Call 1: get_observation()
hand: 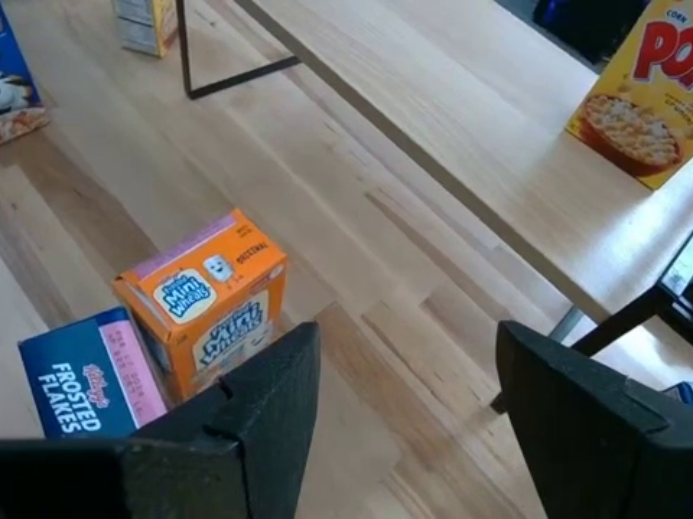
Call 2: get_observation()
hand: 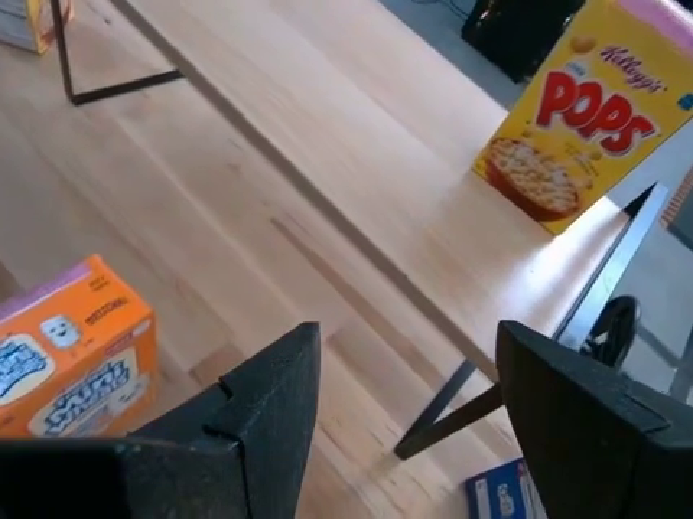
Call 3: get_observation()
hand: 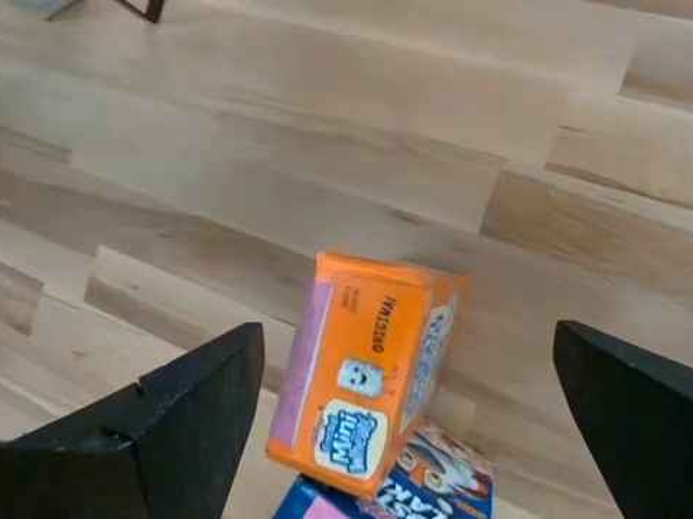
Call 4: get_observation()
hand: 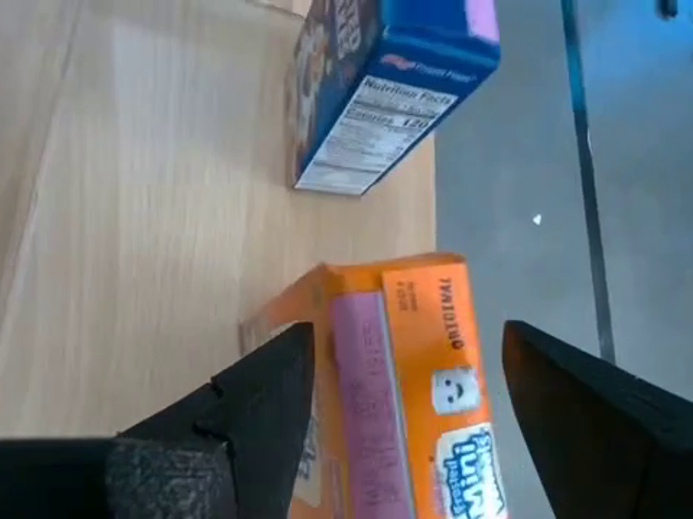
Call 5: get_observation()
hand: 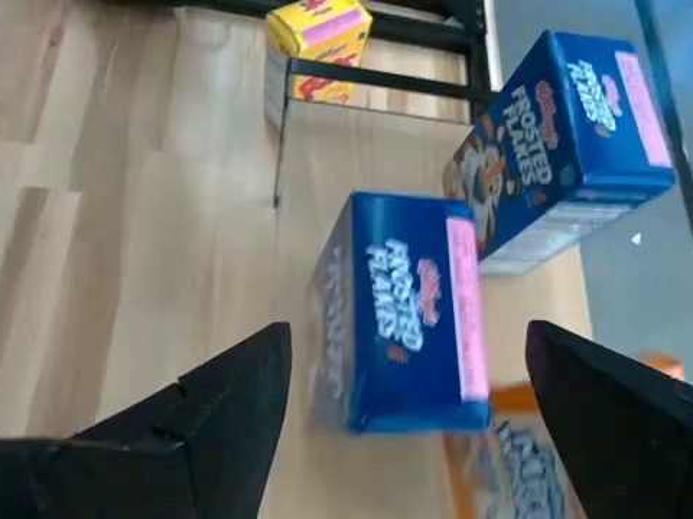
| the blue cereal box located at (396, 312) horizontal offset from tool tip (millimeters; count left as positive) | 3 |
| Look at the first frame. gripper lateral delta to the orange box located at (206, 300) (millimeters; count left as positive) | 86 |
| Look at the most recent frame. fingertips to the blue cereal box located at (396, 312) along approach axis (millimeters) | 22 |
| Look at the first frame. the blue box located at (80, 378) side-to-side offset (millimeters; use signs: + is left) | 125 |
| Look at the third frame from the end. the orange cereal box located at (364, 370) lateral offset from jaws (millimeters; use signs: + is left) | 12 |
